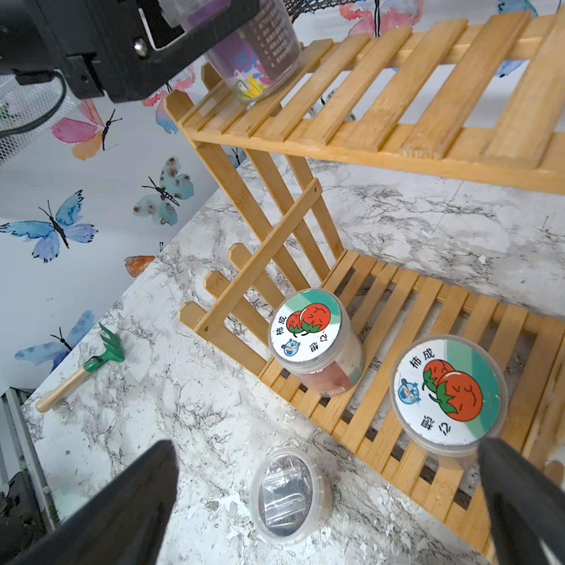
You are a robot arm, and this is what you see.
Input: How far does the jar at pixel (x=316, y=346) lie from the point of view of this shot?
Output: 12 inches.
Input: The jar at pixel (x=316, y=346): how long?
Output: 4 inches.
Input: Measure the width of the jar at pixel (x=316, y=346) from the image.
Output: 3 inches.
